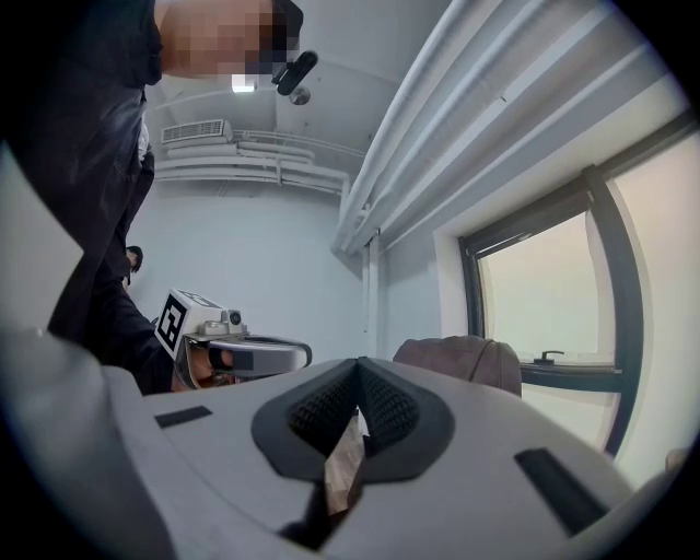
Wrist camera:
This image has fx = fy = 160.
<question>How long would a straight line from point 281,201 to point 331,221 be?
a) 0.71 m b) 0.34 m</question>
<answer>a) 0.71 m</answer>
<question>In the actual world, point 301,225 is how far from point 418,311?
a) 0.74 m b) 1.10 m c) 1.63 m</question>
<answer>c) 1.63 m</answer>
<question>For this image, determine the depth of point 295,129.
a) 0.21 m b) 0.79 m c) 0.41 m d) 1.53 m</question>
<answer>d) 1.53 m</answer>
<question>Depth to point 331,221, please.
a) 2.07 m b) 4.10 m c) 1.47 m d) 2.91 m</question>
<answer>a) 2.07 m</answer>
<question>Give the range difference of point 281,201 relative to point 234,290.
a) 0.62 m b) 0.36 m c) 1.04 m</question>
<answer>b) 0.36 m</answer>
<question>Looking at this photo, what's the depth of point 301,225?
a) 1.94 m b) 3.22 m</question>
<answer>a) 1.94 m</answer>
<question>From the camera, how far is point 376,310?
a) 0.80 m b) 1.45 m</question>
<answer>b) 1.45 m</answer>
